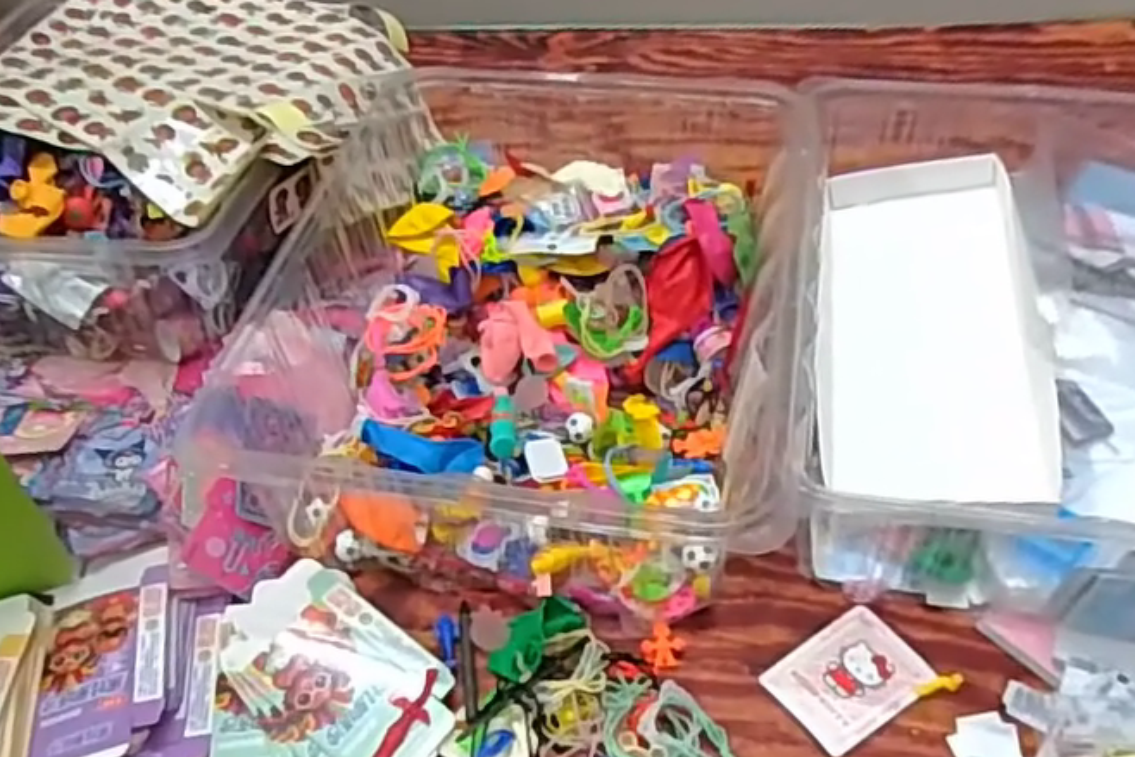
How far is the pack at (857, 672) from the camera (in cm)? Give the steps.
Opposite edges: (796, 720), (902, 638)
True size ≈ 8.1 cm
Apparent size = √((902 - 796)² + (720 - 638)²) = 134 px
Focal length ≈ 1000 px
Distance from the camera = focal length · true size / apparent size = 1000 · 8.1 / 134 = 60.4 cm
